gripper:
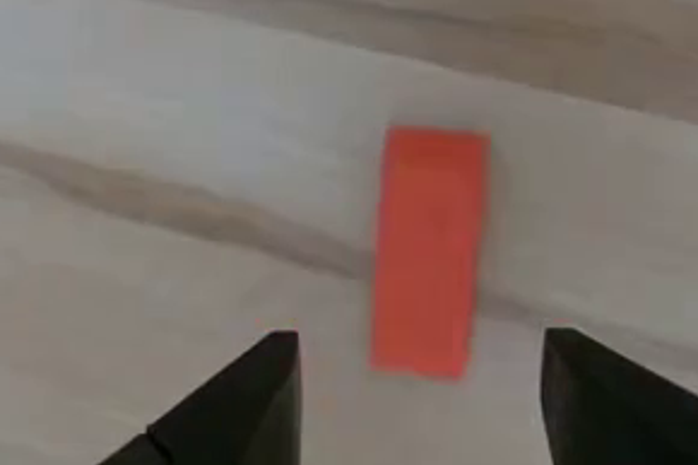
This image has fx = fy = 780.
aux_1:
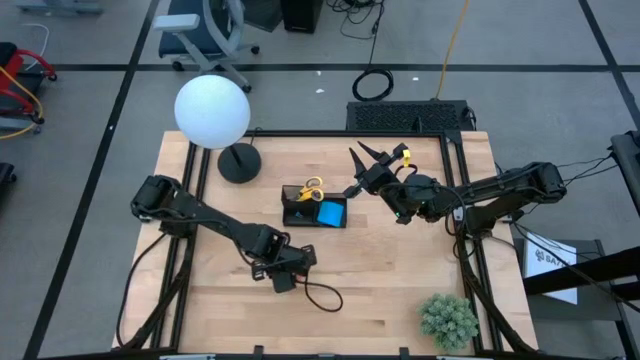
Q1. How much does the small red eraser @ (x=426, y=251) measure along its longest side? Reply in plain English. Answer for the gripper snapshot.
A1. Somewhere around 5.1 centimeters.

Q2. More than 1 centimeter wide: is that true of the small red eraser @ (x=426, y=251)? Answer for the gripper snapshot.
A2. Yes.

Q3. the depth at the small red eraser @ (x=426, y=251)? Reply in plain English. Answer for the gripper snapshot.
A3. It's 15.7 centimeters away.

